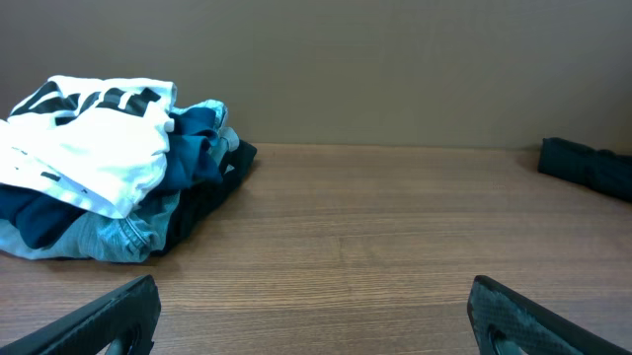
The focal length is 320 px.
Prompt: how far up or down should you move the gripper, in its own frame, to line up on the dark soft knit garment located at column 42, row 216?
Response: Down 8.4 cm

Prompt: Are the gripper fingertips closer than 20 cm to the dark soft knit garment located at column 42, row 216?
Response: No

